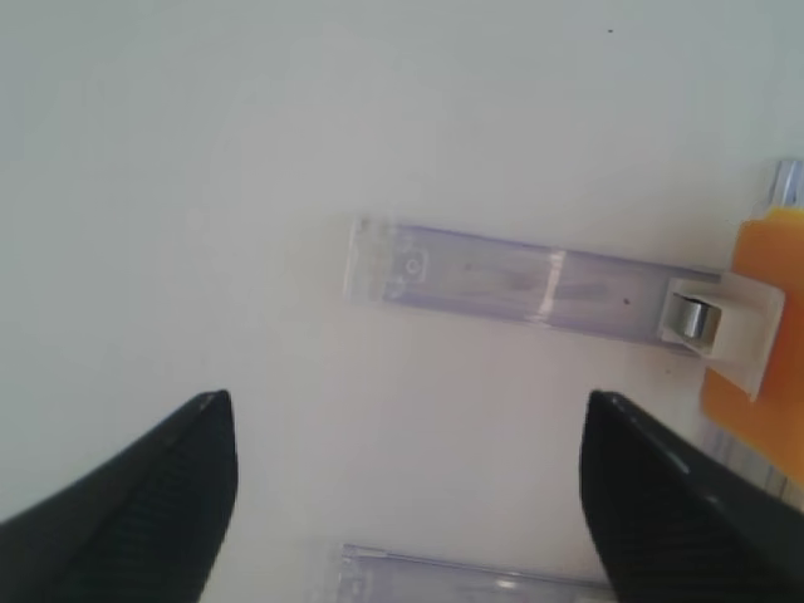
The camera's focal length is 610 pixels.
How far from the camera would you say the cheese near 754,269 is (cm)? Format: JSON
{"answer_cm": 23.6}
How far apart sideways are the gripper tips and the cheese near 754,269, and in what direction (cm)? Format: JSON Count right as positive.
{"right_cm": 13.3}
